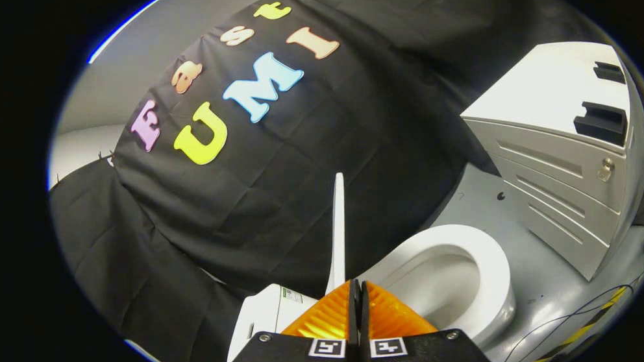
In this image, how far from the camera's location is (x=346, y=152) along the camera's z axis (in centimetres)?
98.1

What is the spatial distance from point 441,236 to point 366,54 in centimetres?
106.0

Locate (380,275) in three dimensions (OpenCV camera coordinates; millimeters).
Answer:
(130, 256, 441)

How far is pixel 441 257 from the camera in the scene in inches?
15.17

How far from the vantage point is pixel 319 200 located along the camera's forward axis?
3.264 ft

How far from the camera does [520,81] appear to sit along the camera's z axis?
257 millimetres

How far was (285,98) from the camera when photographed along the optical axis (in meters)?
0.94

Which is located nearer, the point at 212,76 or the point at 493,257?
the point at 493,257

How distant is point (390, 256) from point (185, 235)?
1.05 meters

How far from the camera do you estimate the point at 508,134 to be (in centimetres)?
25.1

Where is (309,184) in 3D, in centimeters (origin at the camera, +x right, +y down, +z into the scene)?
(-5.7, 1.8, 98.5)

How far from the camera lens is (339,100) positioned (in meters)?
0.95

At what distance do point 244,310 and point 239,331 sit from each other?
9.9 centimetres

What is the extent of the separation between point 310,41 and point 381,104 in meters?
0.57

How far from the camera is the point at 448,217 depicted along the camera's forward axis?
937mm

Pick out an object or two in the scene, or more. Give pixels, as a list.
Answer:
- white cistern (269, 315)
- open bowl (454, 276)
- toilet lid (337, 237)

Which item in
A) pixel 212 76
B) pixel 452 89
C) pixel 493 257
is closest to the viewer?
pixel 493 257
